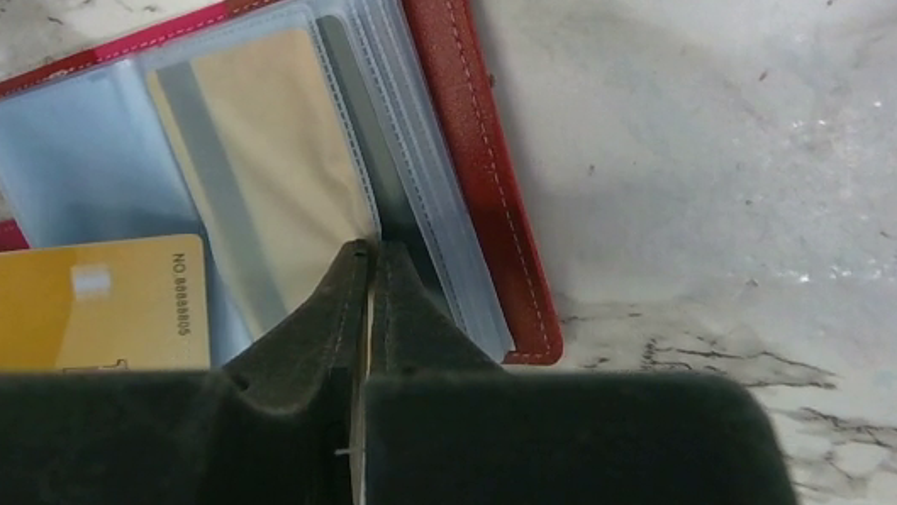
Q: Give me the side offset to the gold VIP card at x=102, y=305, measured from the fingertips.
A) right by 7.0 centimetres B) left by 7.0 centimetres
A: B
